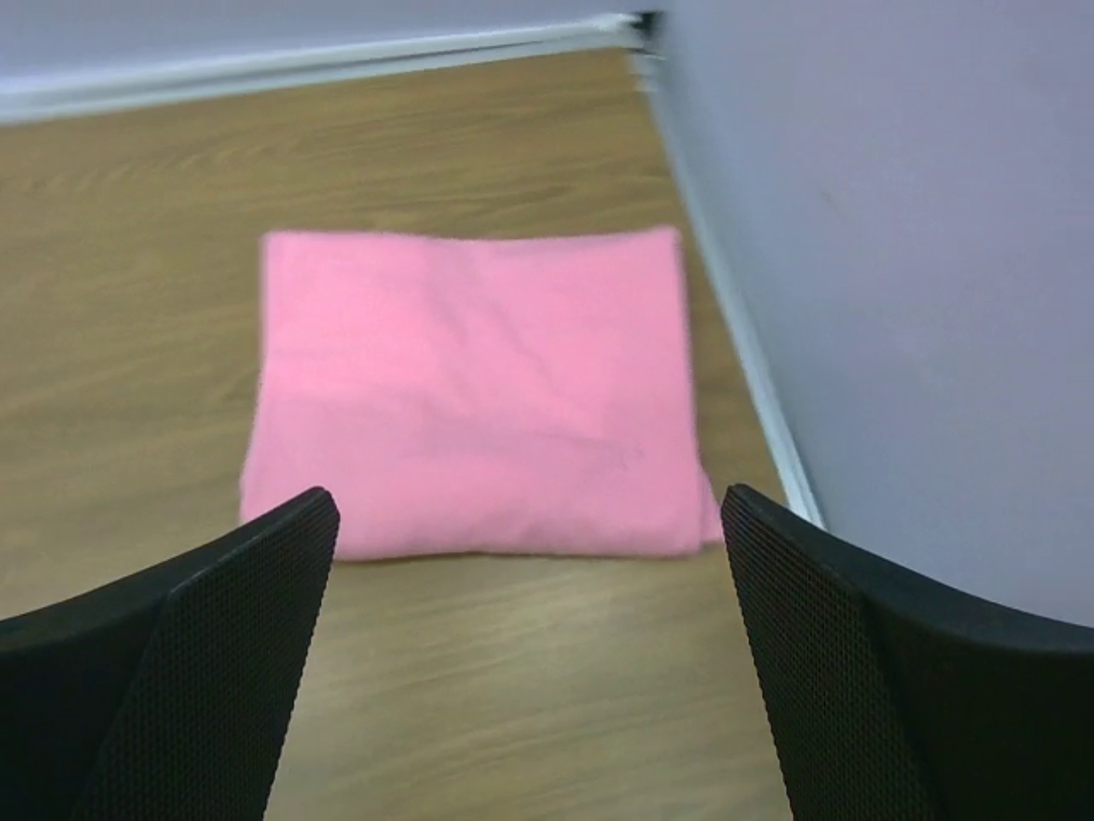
Question: Give your best guess for how wide the t-shirt near (479, 394) is.
Answer: 9.9 inches

